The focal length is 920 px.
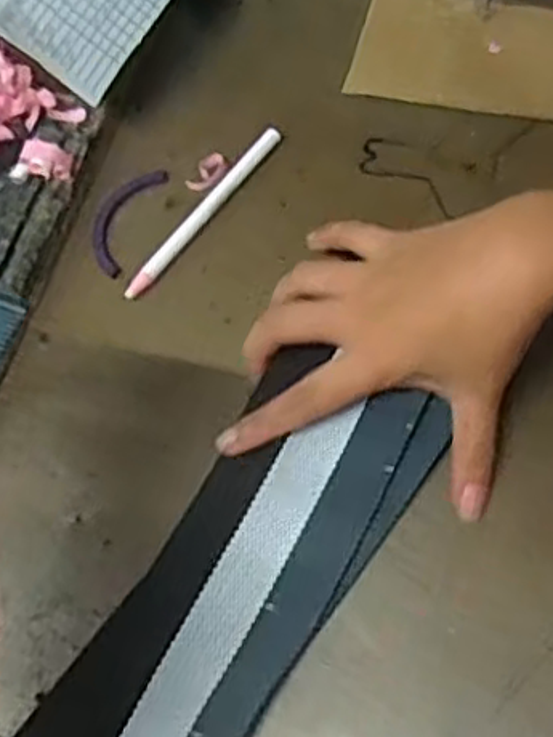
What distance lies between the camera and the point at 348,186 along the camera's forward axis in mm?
494

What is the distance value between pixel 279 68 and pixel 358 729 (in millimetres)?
351

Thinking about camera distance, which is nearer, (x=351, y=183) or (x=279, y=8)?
(x=351, y=183)

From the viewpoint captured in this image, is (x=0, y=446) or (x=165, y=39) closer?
(x=0, y=446)

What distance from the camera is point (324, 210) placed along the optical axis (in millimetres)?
488

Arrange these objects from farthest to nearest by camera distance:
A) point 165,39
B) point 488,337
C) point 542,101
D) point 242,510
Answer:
point 165,39 → point 542,101 → point 242,510 → point 488,337

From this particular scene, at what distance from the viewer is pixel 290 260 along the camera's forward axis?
1.582 ft

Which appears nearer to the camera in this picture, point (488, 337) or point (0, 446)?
point (488, 337)

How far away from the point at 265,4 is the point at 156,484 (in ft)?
1.00

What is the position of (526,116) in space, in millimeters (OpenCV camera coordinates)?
(139, -140, 490)

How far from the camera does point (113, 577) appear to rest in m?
0.44

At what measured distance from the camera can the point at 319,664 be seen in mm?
405

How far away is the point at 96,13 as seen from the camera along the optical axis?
1.521ft

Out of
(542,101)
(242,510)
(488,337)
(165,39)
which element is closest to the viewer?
(488,337)

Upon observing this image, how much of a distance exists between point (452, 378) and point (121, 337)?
0.18m

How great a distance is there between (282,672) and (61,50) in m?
0.31

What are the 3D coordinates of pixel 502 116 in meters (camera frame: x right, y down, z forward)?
(0.126, -0.140, 0.494)

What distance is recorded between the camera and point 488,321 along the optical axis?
372 mm

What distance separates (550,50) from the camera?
50.0 centimetres

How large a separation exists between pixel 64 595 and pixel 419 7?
37.3cm

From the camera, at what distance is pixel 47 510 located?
0.45 meters

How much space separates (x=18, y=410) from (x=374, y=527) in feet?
0.61

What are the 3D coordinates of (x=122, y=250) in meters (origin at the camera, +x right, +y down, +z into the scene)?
(-0.082, -0.064, 0.501)
